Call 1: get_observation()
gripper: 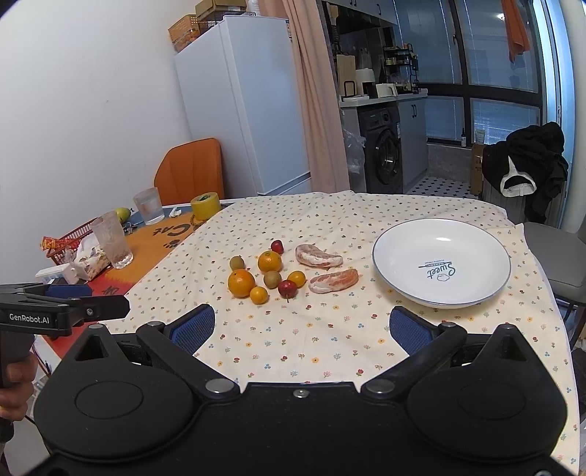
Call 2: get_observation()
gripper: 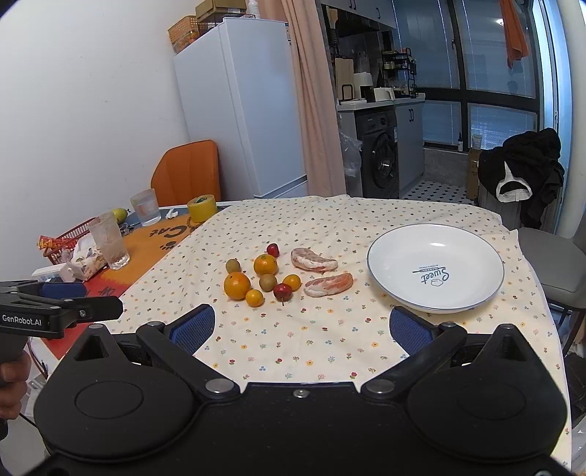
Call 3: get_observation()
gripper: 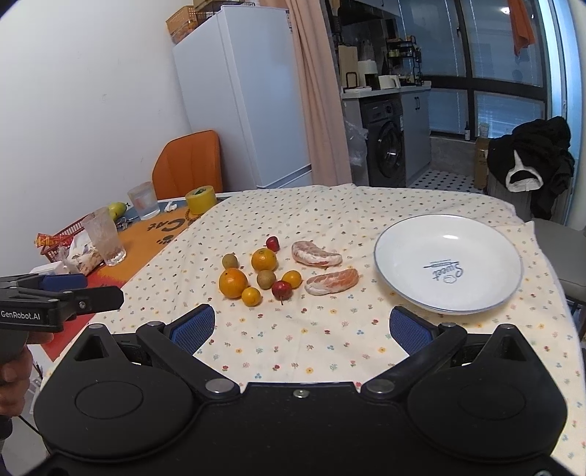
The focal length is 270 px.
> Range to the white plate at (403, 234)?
In this image, the depth of the white plate at (403, 234) is roughly 0.387 meters.
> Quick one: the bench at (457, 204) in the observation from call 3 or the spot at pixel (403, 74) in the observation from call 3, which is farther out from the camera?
Of the spot at pixel (403, 74) in the observation from call 3 and the bench at (457, 204) in the observation from call 3, the one farther from the camera is the spot at pixel (403, 74) in the observation from call 3.
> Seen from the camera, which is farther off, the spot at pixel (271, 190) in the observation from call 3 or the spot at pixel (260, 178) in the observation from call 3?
Comparing how far the spot at pixel (271, 190) in the observation from call 3 and the spot at pixel (260, 178) in the observation from call 3 are from the camera, the farther is the spot at pixel (260, 178) in the observation from call 3.
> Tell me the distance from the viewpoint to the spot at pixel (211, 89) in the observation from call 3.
Seen from the camera, the spot at pixel (211, 89) in the observation from call 3 lies at a depth of 1.070 meters.
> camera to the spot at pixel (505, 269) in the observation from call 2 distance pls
Seen from the camera, the spot at pixel (505, 269) in the observation from call 2 lies at a depth of 0.347 meters.
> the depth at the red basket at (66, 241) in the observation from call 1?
The camera is separated from the red basket at (66, 241) in the observation from call 1 by 0.547 meters.
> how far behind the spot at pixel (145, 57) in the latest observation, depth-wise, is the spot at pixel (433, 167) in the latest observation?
Measured from the camera, the spot at pixel (433, 167) in the latest observation sits behind the spot at pixel (145, 57) in the latest observation by 1.550 meters.
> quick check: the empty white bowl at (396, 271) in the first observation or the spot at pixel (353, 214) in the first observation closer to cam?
From the camera's viewpoint, the closer of the empty white bowl at (396, 271) in the first observation and the spot at pixel (353, 214) in the first observation is the empty white bowl at (396, 271) in the first observation.
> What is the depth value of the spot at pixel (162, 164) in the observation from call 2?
The photo places the spot at pixel (162, 164) in the observation from call 2 at a depth of 1.313 meters.
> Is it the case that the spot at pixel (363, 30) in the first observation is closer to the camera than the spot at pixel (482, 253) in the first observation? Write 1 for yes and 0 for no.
0
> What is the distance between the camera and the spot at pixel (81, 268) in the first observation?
In camera coordinates, the spot at pixel (81, 268) in the first observation has a depth of 0.503 meters.
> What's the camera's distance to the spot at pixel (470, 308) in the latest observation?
The z-distance from the camera to the spot at pixel (470, 308) in the latest observation is 0.262 meters.
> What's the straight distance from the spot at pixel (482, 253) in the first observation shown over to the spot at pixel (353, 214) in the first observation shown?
The real-world distance between the spot at pixel (482, 253) in the first observation shown and the spot at pixel (353, 214) in the first observation shown is approximately 0.275 meters.
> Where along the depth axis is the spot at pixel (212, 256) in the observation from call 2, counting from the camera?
Relative to the camera, the spot at pixel (212, 256) in the observation from call 2 sits at a depth of 0.527 meters.
